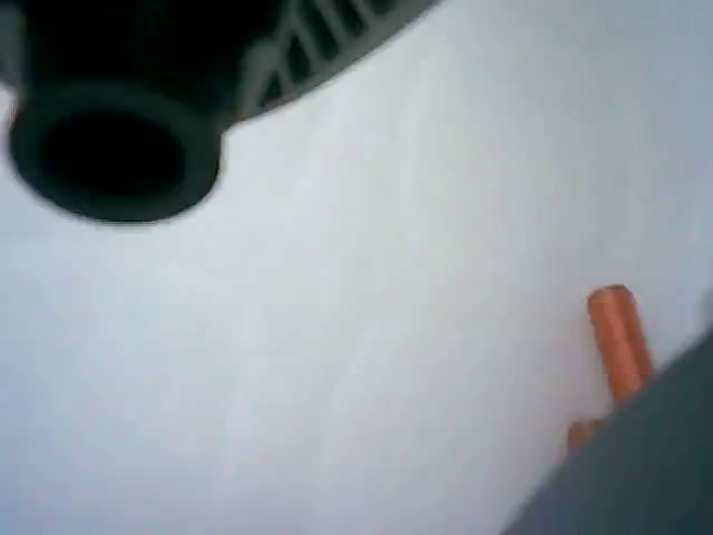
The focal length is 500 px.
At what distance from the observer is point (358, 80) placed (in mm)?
203

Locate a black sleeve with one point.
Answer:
(111,157)
